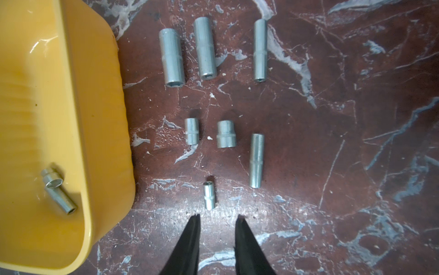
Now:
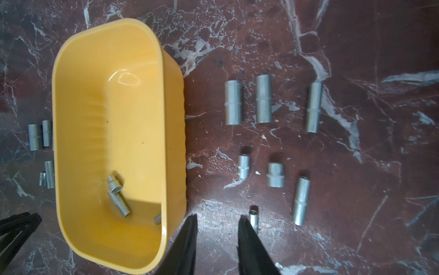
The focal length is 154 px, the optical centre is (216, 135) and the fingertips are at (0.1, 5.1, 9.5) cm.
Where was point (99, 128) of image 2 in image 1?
[25, 113]
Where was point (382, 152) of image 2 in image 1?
[335, 93]
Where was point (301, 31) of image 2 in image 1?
out of view
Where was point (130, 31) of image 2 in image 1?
out of view
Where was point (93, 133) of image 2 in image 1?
[17, 118]
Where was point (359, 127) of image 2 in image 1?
[310, 67]
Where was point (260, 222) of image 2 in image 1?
[218, 193]
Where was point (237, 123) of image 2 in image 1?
[178, 80]
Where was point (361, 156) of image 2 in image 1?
[315, 101]
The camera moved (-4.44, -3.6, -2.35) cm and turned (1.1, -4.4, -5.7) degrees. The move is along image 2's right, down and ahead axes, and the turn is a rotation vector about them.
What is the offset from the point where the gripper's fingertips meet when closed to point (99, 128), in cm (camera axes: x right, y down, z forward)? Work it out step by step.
In image 1: (25, 113)
Lens distortion: small
Without the rotation = (25, 113) rotated by (-1.1, 4.4, 5.7) degrees = (56, 101)
Disparity in x = 56 − 99 = -43 px
Pixels from centre = 56 − 216 = -160 px
Depth = (focal length × move right − pixels from centre × move ahead) ÷ disparity = (154 × (-4.44) − (-160) × (-2.35)) ÷ (-43) = (-683.76 − 376) ÷ (-43) = -1059.76 ÷ (-43) = 24.6 cm
Right of the camera = (x − centre x) × depth ÷ focal length = (99 − 216) × 24.6 ÷ 154 = -18.7 cm
Down from the camera = (y − centre y) × depth ÷ focal length = (128 − 135) × 24.6 ÷ 154 = -1.1 cm
Offset = (right, down, depth) − fingertips = (-18.7, -1.1, 24.6) − (0.1, 5.1, 9.5) = (-18.8, -6.2, 15.1) cm
Would the fingertips close on that exact spot? no
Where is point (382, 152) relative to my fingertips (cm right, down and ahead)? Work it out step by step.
In image 1: (335, 93)
Lens distortion: small
Without the rotation = (335, 93) rotated by (-1.1, 4.4, 5.7) degrees = (358, 107)
Disparity in y = 107 − 152 = -45 px
Pixels from centre = 107 − 135 = -28 px
Depth = (focal length × move down − pixels from centre × move ahead) ÷ disparity = (154 × (-3.6) − (-28) × (-2.35)) ÷ (-45) = (-554.4 − 65.8) ÷ (-45) = -620.2 ÷ (-45) = 13.8 cm
Right of the camera = (x − centre x) × depth ÷ focal length = (382 − 216) × 13.8 ÷ 154 = 14.9 cm
Down from the camera = (y − centre y) × depth ÷ focal length = (152 − 135) × 13.8 ÷ 154 = 1.5 cm
Offset = (right, down, depth) − fingertips = (14.9, 1.5, 13.8) − (0.1, 5.1, 9.5) = (14.8, -3.6, 4.3) cm
Would the fingertips close on that exact spot? no
